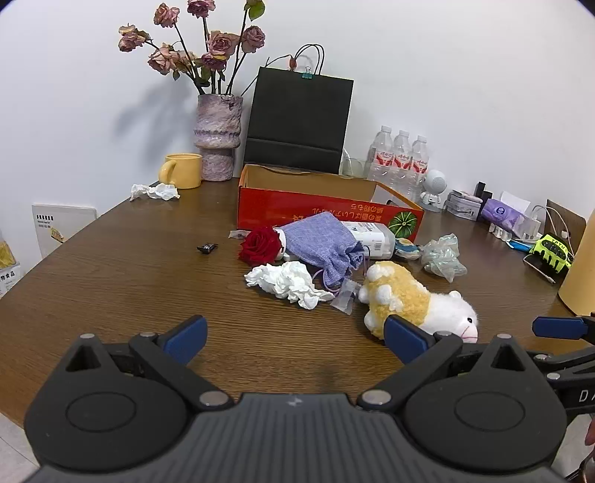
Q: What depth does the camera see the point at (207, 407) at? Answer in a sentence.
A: From the lens, the point at (207, 407) is about 5.5 cm away.
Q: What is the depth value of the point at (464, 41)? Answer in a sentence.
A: The z-distance from the camera to the point at (464, 41) is 62.7 cm.
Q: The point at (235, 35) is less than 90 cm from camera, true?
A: Yes
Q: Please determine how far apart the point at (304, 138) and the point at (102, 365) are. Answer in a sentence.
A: In the real scene, the point at (304, 138) and the point at (102, 365) are separated by 70.7 cm, point to point.
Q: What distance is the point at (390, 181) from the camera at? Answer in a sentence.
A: From where the picture was taken, the point at (390, 181) is about 80.8 cm away.
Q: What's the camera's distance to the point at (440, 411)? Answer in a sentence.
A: The point at (440, 411) appears at a camera distance of 4.9 cm.
